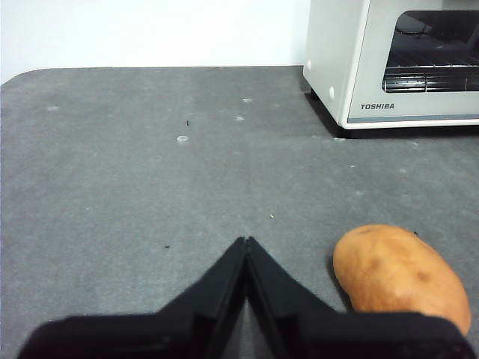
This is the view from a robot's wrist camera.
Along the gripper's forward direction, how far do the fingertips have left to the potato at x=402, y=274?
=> 5.8 cm
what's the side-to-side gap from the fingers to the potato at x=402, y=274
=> 8.8 cm right
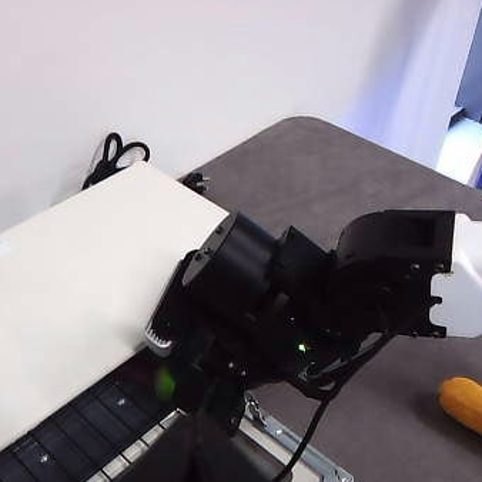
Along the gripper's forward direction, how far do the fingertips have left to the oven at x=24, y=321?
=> 40.0 cm
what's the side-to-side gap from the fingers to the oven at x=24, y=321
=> 14.2 cm left
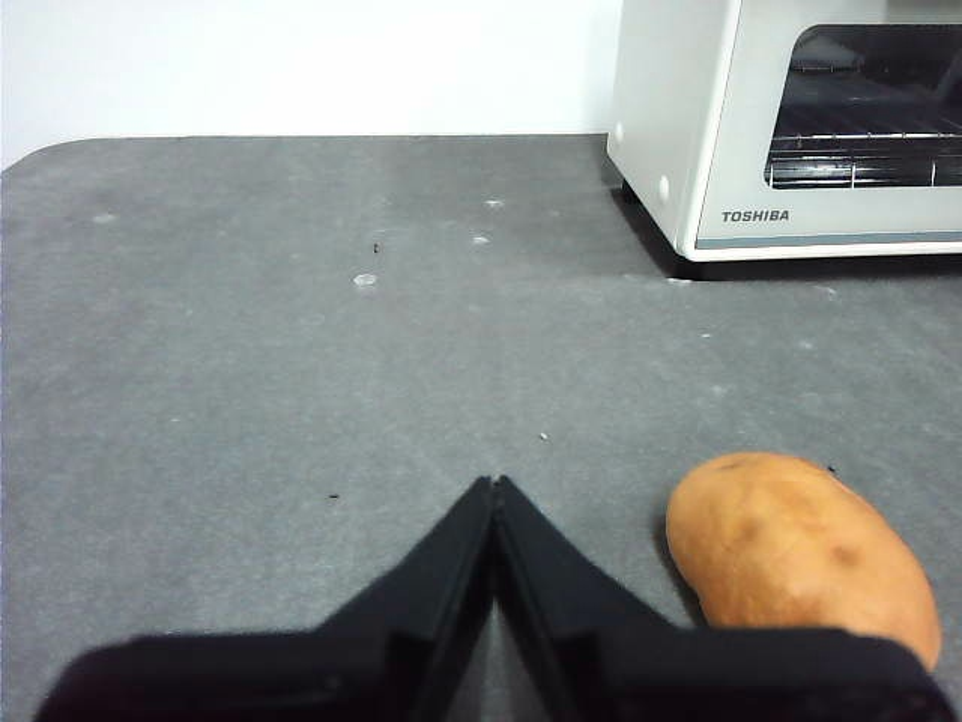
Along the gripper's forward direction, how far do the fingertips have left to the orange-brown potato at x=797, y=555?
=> 5.9 cm
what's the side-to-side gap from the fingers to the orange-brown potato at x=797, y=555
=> 8.6 cm right
